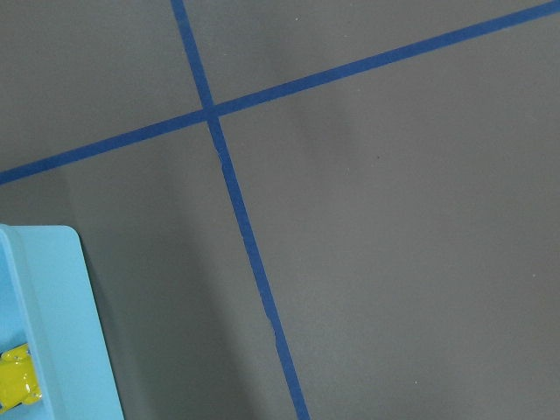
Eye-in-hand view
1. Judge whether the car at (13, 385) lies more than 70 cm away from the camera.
No.
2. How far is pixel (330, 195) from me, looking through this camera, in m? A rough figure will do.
0.35 m.
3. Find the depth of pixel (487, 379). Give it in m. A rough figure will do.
0.36 m.
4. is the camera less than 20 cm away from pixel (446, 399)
No.
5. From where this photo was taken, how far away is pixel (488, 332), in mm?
355 mm.
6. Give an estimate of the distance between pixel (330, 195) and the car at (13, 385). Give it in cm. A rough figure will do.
31 cm.
